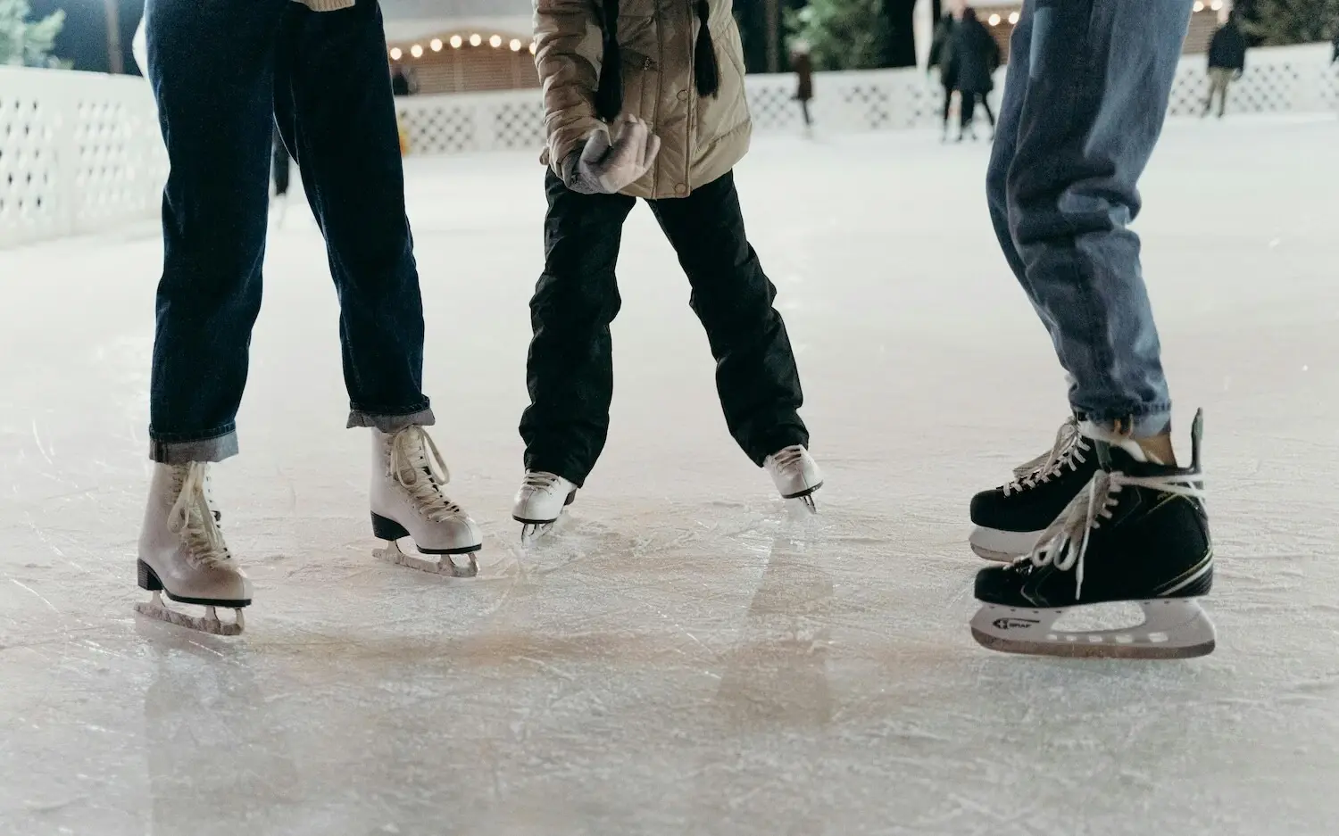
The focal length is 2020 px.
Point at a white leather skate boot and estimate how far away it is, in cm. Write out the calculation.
Location: (187, 552)
Edges: (166, 464), (208, 632)
Span in the image = sqrt((208 - 166)**2 + (632 - 464)**2) = 173 px
Actual span ~ 22.8 cm
Depth = focal length * actual span / span in the image = 2020 * 22.8 / 173 = 266.2 cm
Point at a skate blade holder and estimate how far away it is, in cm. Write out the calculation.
Location: (1117, 643)
Edges: (972, 633), (1213, 633)
Span in the image = 1213 - 972 = 241 px
Actual span ~ 28.9 cm
Depth = focal length * actual span / span in the image = 2020 * 28.9 / 241 = 242.2 cm
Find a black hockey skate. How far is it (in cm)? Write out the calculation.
Location: (1111, 565)
Edges: (991, 648), (1202, 503)
Span in the image = sqrt((1202 - 991)**2 + (648 - 503)**2) = 256 px
Actual span ~ 30.7 cm
Depth = focal length * actual span / span in the image = 2020 * 30.7 / 256 = 242.2 cm
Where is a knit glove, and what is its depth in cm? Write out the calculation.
Location: (612, 158)
Edges: (567, 185), (653, 134)
Span in the image = sqrt((653 - 567)**2 + (185 - 134)**2) = 100 px
Actual span ~ 14.1 cm
Depth = focal length * actual span / span in the image = 2020 * 14.1 / 100 = 284.8 cm
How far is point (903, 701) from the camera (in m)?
2.317
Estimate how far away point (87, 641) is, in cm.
259.6
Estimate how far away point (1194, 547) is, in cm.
240.5
